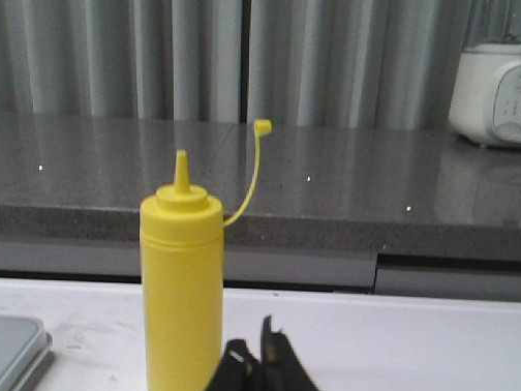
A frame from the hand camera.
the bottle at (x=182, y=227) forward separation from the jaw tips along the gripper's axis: 236 millimeters
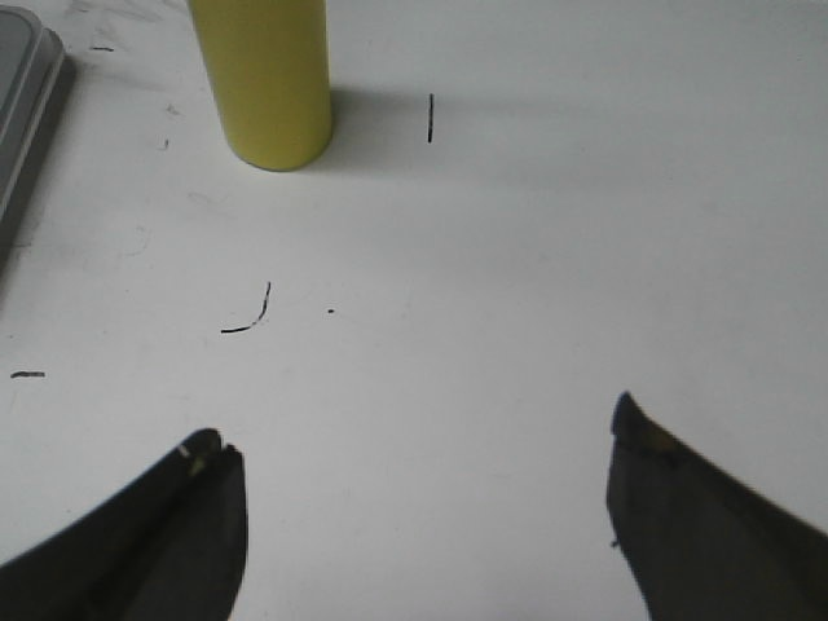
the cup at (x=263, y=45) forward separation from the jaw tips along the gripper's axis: 211 millimeters
